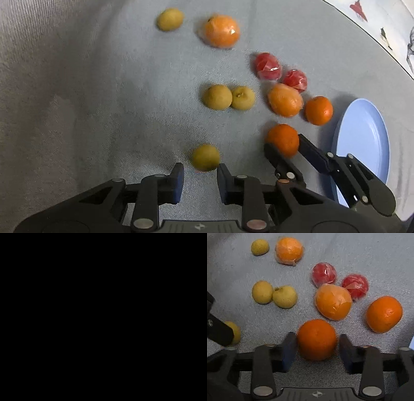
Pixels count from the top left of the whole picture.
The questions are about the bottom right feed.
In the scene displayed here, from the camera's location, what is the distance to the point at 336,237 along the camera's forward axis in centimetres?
28.5

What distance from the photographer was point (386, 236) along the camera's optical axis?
0.279 metres

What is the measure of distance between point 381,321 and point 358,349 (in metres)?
0.074

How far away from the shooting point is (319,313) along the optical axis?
204mm

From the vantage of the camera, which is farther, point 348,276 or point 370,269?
point 370,269

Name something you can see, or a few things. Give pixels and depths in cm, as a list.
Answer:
- orange (316, 339): 13.8 cm

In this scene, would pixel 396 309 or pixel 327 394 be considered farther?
pixel 396 309

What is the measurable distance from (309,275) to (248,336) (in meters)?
0.112

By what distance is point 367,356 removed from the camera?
88mm

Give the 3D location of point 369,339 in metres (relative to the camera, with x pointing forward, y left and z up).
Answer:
(0.181, -0.059, -0.024)

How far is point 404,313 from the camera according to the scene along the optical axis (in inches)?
7.56

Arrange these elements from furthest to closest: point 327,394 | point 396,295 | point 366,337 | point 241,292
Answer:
point 241,292
point 396,295
point 366,337
point 327,394

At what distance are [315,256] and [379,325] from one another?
0.486 feet

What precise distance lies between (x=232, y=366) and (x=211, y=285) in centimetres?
21.7

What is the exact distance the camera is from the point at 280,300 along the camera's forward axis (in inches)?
7.92

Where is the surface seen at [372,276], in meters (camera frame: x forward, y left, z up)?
(0.228, -0.082, 0.052)

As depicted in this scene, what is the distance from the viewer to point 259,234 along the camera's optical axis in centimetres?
30.6

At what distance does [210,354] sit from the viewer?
18.6 centimetres
